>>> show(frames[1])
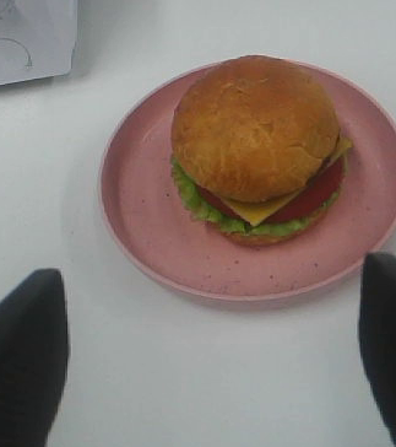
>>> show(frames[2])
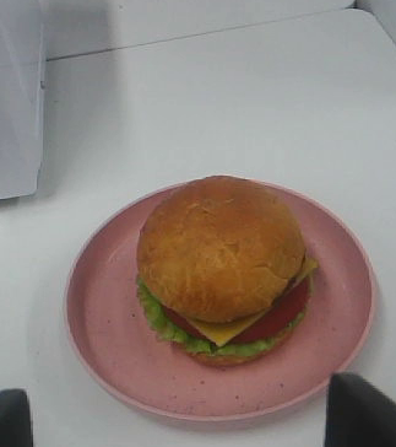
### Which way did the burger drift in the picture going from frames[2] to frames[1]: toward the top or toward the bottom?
toward the top

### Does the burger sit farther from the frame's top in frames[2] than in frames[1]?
yes

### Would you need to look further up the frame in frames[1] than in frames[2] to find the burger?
yes

